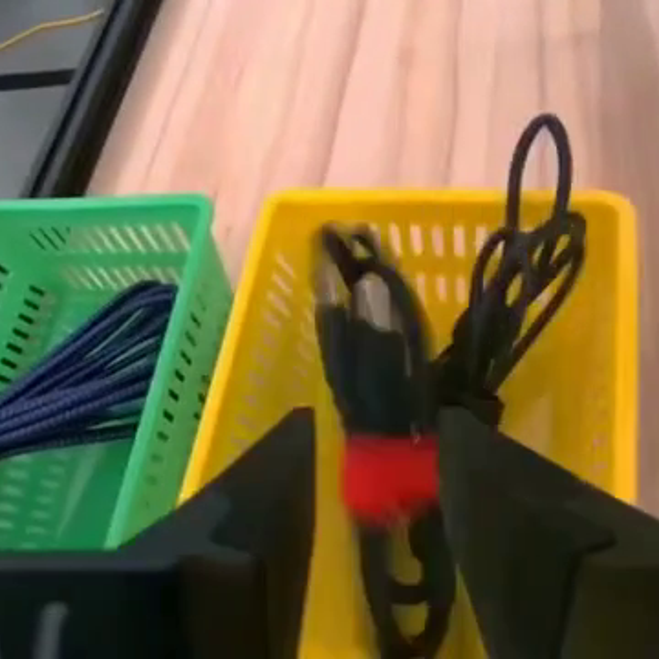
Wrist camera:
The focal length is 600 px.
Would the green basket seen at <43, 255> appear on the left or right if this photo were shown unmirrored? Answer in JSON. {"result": "left"}
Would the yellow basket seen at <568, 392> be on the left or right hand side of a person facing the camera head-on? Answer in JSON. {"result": "left"}
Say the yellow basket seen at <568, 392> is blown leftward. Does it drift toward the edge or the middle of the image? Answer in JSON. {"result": "the middle"}
